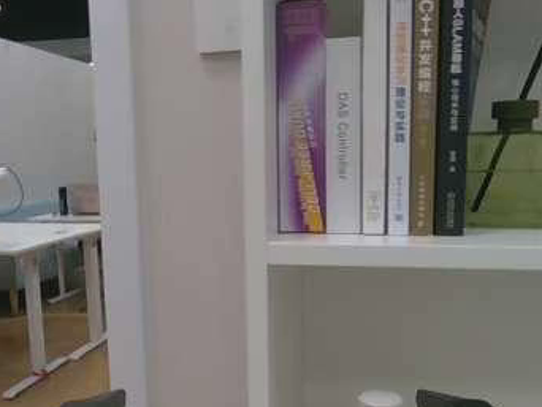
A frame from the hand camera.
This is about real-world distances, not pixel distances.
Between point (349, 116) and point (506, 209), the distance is 0.18 m.
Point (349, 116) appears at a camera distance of 0.55 m.
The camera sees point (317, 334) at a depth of 0.76 m.
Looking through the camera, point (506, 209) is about 0.59 m away.
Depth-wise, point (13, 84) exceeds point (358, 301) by 4.52 m.
